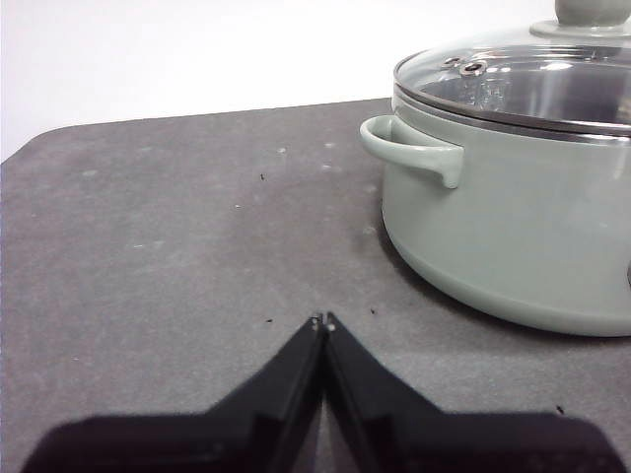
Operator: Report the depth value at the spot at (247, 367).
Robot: 28cm
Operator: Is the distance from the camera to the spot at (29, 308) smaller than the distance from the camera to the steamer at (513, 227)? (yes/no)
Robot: no
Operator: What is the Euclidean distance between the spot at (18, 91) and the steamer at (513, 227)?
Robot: 77cm
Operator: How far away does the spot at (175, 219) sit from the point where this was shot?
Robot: 45cm
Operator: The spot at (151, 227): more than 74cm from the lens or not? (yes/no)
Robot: no
